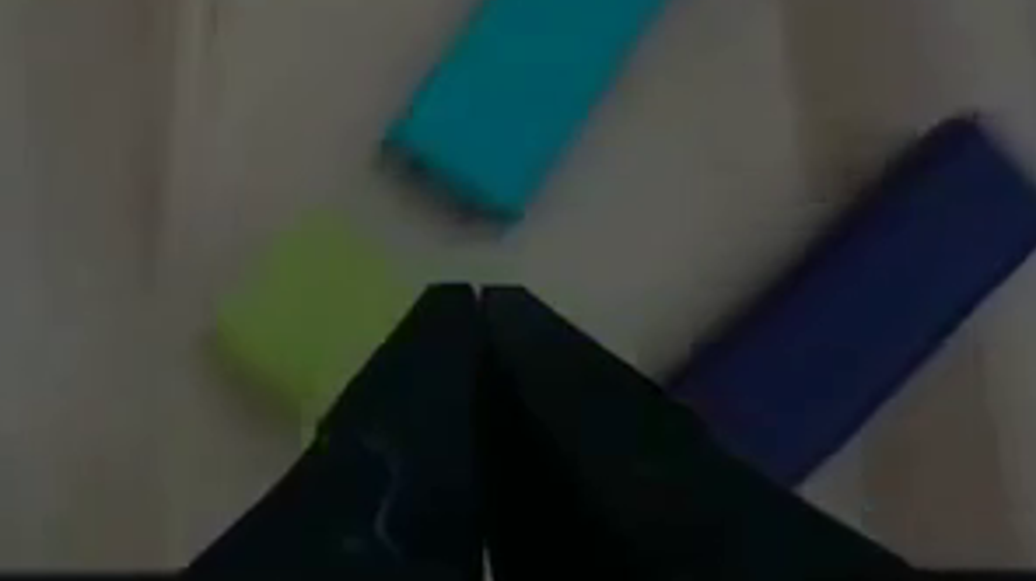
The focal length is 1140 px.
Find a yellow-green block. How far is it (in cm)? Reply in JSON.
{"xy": [323, 295], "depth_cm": 16.6}
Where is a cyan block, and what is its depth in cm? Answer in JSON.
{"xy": [509, 96], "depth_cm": 17.9}
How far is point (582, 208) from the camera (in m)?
0.188
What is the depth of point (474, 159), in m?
0.175
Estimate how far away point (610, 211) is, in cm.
18.9
